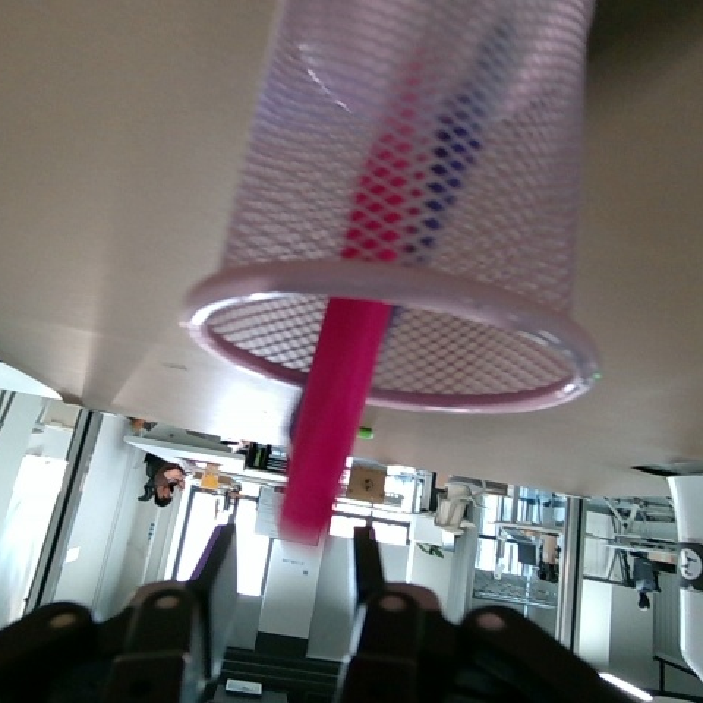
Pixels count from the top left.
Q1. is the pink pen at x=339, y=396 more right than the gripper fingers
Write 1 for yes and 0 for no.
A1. 1

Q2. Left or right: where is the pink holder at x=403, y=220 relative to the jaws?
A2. right

